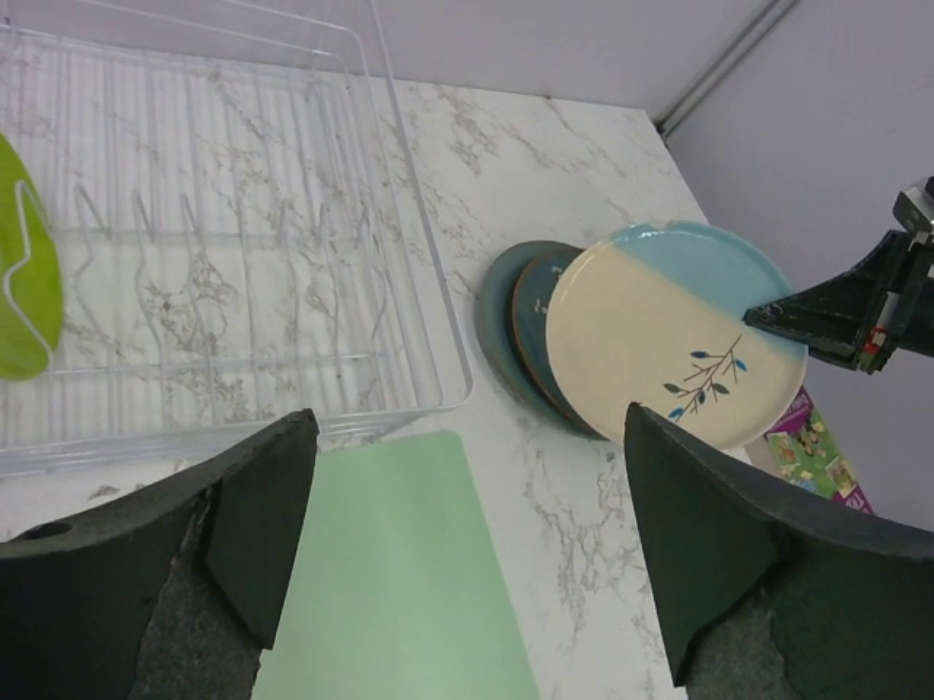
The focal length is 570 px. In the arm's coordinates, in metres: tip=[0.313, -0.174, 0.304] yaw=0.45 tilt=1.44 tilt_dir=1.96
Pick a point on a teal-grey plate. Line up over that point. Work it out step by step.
Teal-grey plate: at (493, 298)
Where the gripper would land: (286, 590)
Gap right in the picture ~ 0.141 m
Gap up in the picture ~ 0.262 m
Picture right, in the arm's axes = (cos(yaw), sin(yaw)) = (cos(0.45), sin(0.45)) = (0.900, 0.435)
Picture up, in the arm's axes = (-sin(yaw), cos(yaw)) = (-0.435, 0.900)
Move = gap right * picture right + gap up * picture up = 0.141 * (0.900, 0.435) + 0.262 * (-0.435, 0.900) = (0.013, 0.297) m
New position = tip + move = (0.313, -0.174) + (0.013, 0.297) = (0.326, 0.123) m
Distance to move = sqrt(0.013**2 + 0.297**2) = 0.297 m
Lined up already (within 0.02 m)? 0.297 >= 0.02, so no
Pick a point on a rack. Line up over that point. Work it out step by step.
Rack: at (251, 261)
Where the gripper would land: (286, 590)
Gap right in the picture ~ -0.071 m
Gap up in the picture ~ 0.246 m
Picture right, in the arm's axes = (cos(yaw), sin(yaw)) = (cos(0.45), sin(0.45)) = (0.900, 0.435)
Picture up, in the arm's axes = (-sin(yaw), cos(yaw)) = (-0.435, 0.900)
Move = gap right * picture right + gap up * picture up = -0.071 * (0.900, 0.435) + 0.246 * (-0.435, 0.900) = (-0.171, 0.191) m
New position = tip + move = (0.313, -0.174) + (-0.171, 0.191) = (0.142, 0.017) m
Distance to move = sqrt((-0.171)**2 + 0.191**2) = 0.256 m
Lined up already (within 0.02 m)? 0.256 >= 0.02, so no
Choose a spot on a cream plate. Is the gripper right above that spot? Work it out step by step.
Cream plate: at (647, 328)
Where the gripper would land: (286, 590)
Gap right in the picture ~ 0.248 m
Gap up in the picture ~ 0.211 m
Picture right, in the arm's axes = (cos(yaw), sin(yaw)) = (cos(0.45), sin(0.45)) = (0.900, 0.435)
Picture up, in the arm's axes = (-sin(yaw), cos(yaw)) = (-0.435, 0.900)
Move = gap right * picture right + gap up * picture up = 0.248 * (0.900, 0.435) + 0.211 * (-0.435, 0.900) = (0.131, 0.298) m
New position = tip + move = (0.313, -0.174) + (0.131, 0.298) = (0.444, 0.124) m
Distance to move = sqrt(0.131**2 + 0.298**2) = 0.326 m
Lined up (within 0.02 m)? 0.326 >= 0.02, so no
